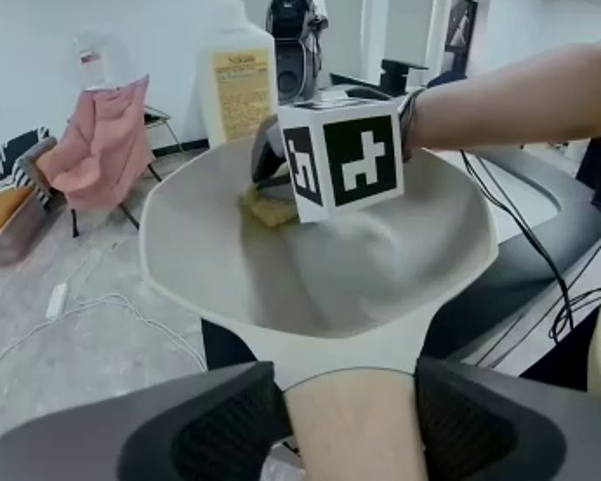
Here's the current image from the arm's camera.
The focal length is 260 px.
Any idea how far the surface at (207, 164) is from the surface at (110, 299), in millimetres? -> 1363 millimetres
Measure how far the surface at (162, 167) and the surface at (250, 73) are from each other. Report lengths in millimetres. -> 2530 millimetres
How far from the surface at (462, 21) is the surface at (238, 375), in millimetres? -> 4554 millimetres
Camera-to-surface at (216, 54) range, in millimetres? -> 262 millimetres
